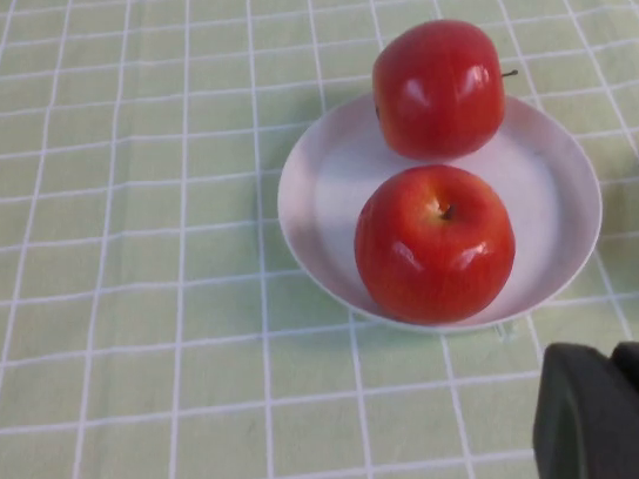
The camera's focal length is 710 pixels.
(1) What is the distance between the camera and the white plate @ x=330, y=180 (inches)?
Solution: The depth of the white plate @ x=330, y=180 is 17.9 inches.
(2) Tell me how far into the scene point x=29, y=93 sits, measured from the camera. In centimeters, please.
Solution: Relative to the camera, point x=29, y=93 sits at a depth of 53.0 centimeters.
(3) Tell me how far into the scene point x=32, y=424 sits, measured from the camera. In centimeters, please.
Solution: The estimated depth of point x=32, y=424 from the camera is 37.3 centimeters.
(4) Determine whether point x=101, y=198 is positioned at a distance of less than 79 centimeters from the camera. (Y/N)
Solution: Y
